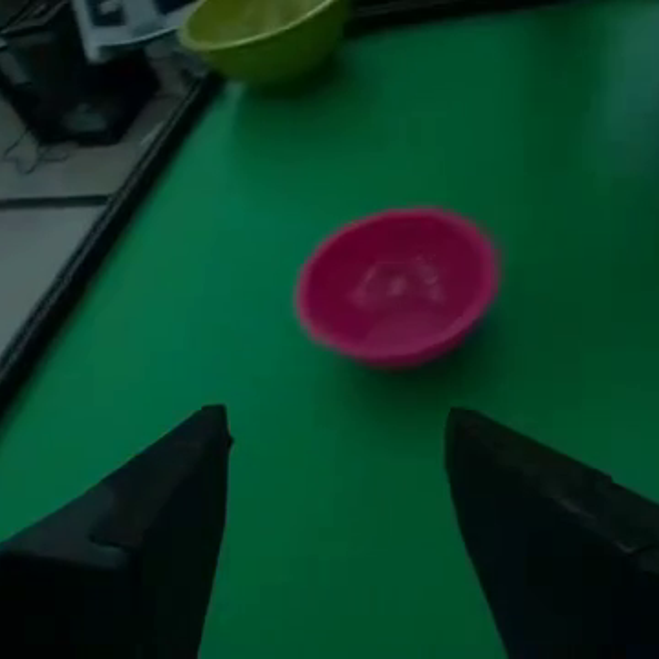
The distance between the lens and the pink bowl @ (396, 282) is 39.6 cm.
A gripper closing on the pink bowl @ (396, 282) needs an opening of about 11.9 cm.
